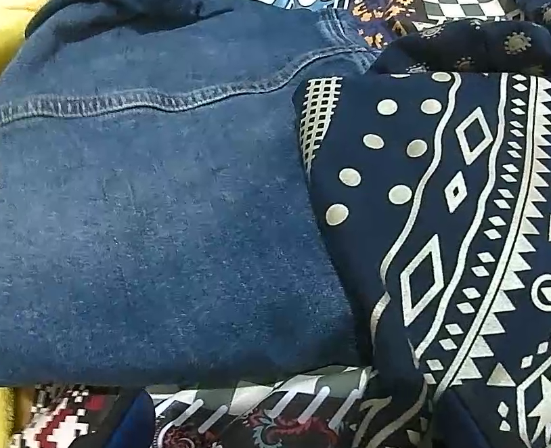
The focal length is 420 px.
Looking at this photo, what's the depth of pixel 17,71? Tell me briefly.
The depth is 19.0 centimeters.
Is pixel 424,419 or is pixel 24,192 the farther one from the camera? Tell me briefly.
pixel 24,192
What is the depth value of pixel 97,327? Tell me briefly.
Roughly 13.4 centimeters.
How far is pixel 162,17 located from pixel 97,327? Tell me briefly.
Somewhere around 20.0 centimeters.
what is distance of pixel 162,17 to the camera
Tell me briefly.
Roughly 24.0 centimeters from the viewpoint.
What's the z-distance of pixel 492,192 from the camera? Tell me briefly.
11.9 centimeters from the camera.
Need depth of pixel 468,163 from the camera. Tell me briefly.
That's 12.6 centimeters.
